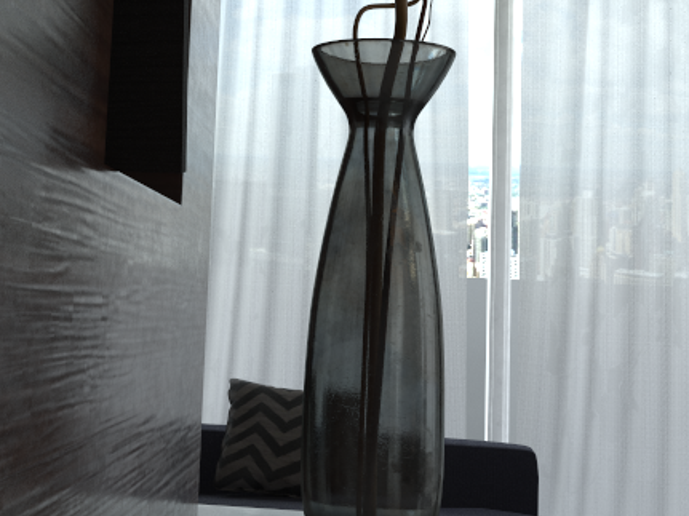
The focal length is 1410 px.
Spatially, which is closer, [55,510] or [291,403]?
[55,510]

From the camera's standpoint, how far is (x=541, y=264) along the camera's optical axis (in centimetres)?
529

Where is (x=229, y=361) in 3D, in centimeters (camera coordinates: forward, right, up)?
(531, -43, -38)

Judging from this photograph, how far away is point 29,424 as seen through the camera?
0.53 metres

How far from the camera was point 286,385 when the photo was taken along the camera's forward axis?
5.33 meters

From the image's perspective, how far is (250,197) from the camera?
5.34 metres

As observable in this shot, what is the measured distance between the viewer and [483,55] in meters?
5.45

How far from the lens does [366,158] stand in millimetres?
5077

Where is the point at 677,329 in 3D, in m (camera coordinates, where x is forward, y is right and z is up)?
(5.26, 1.18, -0.24)

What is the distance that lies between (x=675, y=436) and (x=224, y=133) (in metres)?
1.94

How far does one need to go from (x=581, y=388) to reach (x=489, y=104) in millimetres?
1099

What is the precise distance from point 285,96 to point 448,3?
2.35 feet

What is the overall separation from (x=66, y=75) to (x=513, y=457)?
419 cm

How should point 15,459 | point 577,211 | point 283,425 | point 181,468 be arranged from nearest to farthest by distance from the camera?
1. point 15,459
2. point 181,468
3. point 283,425
4. point 577,211

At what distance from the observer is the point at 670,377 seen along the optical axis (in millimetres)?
5232

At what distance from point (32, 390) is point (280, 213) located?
4.77m

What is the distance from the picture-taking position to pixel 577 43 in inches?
206

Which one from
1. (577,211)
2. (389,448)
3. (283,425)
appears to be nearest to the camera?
(283,425)

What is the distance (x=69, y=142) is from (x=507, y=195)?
4886 mm

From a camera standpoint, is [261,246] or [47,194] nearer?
[47,194]

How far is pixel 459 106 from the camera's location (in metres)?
5.33

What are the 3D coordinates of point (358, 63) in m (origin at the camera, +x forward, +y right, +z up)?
(4.44, 0.05, 0.61)

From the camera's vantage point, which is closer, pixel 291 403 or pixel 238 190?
pixel 291 403
